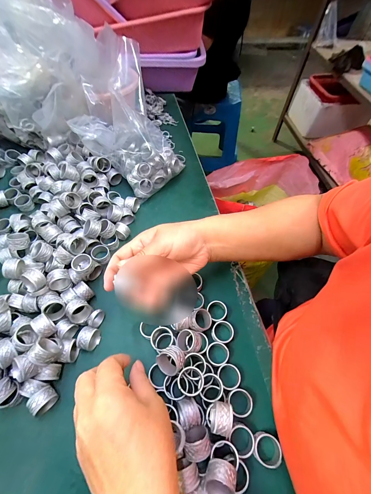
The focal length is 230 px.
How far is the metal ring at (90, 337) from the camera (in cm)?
29.8
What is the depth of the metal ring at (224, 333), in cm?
30.8
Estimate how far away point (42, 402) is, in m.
0.254
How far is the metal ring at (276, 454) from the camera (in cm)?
24.5
